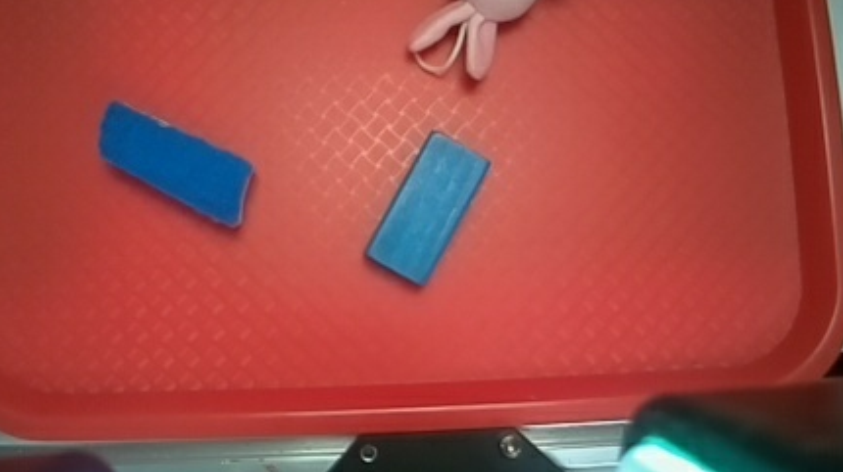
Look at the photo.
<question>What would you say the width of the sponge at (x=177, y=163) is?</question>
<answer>2.9cm</answer>
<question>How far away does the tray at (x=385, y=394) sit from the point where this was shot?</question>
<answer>27.5cm</answer>
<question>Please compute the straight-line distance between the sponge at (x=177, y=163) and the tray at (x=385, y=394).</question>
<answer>13.3cm</answer>
